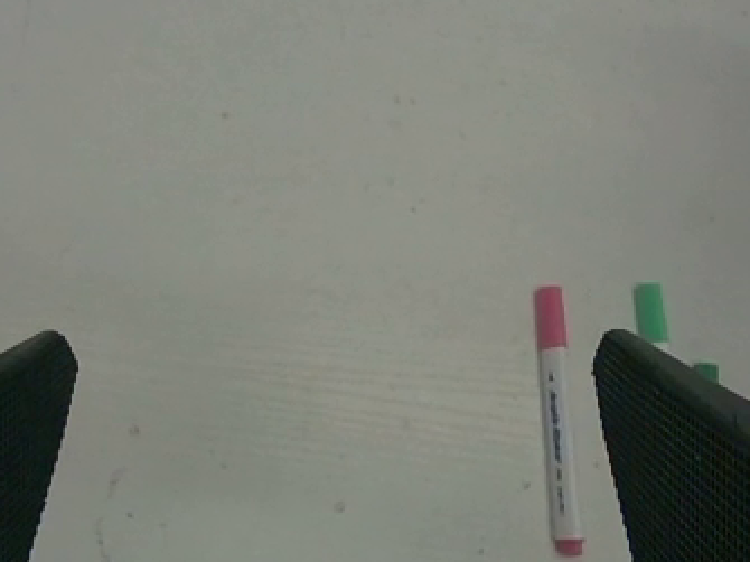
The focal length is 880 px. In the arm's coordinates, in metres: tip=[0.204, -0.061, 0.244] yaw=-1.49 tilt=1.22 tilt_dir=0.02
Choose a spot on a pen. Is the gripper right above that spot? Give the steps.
Pen: pixel (565, 518)
Where the gripper would land: (247, 512)
Gap right in the image ≈ 0.140 m
Gap up in the image ≈ 0.000 m
Image right, in the arm's axes = (cos(yaw), sin(yaw)) = (cos(-1.49), sin(-1.49)) = (0.081, -0.997)
Image up, in the arm's axes = (-sin(yaw), cos(yaw)) = (0.997, 0.081)
Move = gap right × image right + gap up × image up = 0.140 × (0.081, -0.997) + 0.000 × (0.997, 0.081) = (0.011, -0.140) m
Goal = tip + move = (0.204, -0.061) + (0.011, -0.140) = (0.215, -0.201) m
Length of the move = √(0.011² + (-0.140)²) = 0.140 m
Lined up (within 0.02 m)? 0.140 ≥ 0.02, so no
